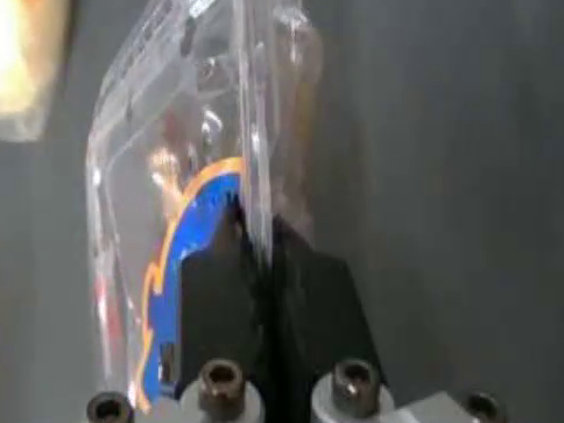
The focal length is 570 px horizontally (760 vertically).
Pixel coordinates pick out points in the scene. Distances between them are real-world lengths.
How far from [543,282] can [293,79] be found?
2.74 inches

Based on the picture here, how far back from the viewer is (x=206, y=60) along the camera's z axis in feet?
0.485

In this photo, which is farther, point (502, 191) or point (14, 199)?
point (14, 199)

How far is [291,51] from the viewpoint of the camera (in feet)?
0.470

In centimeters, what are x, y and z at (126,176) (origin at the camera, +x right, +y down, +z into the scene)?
(-4.6, -0.8, 16.3)

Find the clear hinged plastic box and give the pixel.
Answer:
[201, 91]

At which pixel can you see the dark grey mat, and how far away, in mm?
[549, 112], 149 mm

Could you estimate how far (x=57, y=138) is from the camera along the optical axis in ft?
0.901

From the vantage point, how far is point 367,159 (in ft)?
0.574

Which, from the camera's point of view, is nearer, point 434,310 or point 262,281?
point 262,281

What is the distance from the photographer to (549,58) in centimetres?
15.0

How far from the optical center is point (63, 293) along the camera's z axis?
25.2 centimetres

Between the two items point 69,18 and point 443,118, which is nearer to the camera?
point 443,118

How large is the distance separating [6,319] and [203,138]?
0.622ft

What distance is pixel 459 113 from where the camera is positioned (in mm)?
161

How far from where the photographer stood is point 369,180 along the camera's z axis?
0.569 ft

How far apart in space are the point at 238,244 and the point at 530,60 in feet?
0.276

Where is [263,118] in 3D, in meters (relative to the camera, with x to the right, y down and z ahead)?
(-0.005, -0.016, 0.133)
